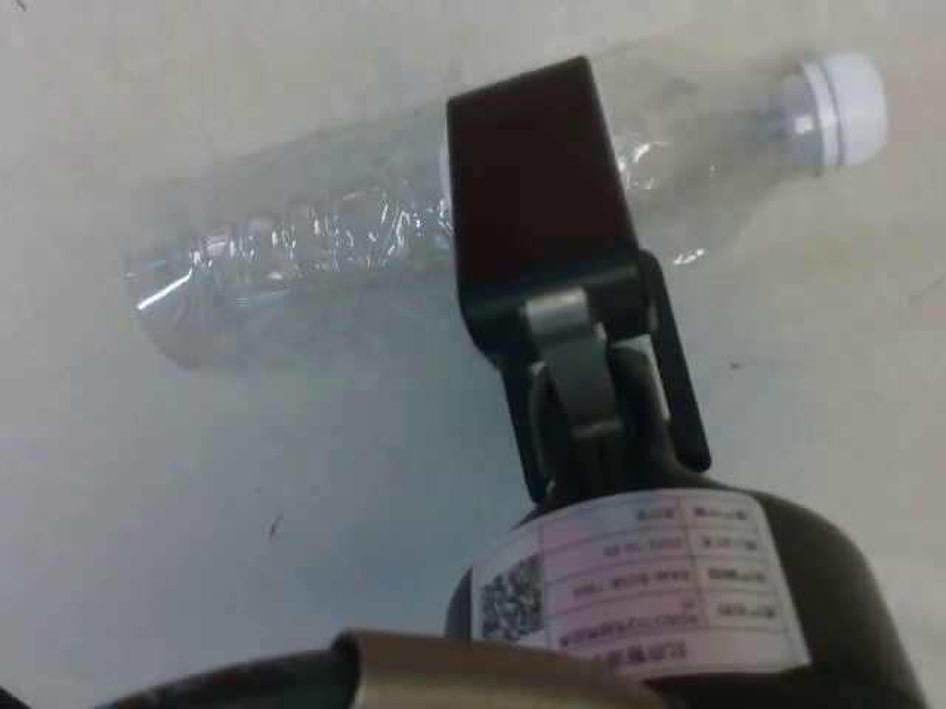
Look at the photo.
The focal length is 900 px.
To get the white cap at pixel (846, 81) sliding toward the bottle at pixel (303, 251), which side of it do I hit, right or left, camera view?
[A] right [B] left
Answer:
A
If the bottle at pixel (303, 251) tows the white cap at pixel (846, 81) behind it, which way is the pair heading in the image, right or left?
[A] left [B] right
Answer:
A
If objects were handed over in order from the top of the image to the bottom, which of the bottle at pixel (303, 251) or the white cap at pixel (846, 81) would be handed over first?
[A] the white cap [B] the bottle
Answer:
A
If pixel rows were numbered from the bottom of the photo upward, which of the white cap at pixel (846, 81) or the bottle at pixel (303, 251) would sit on a higher-numbered row?
[A] the white cap [B] the bottle
Answer:
A
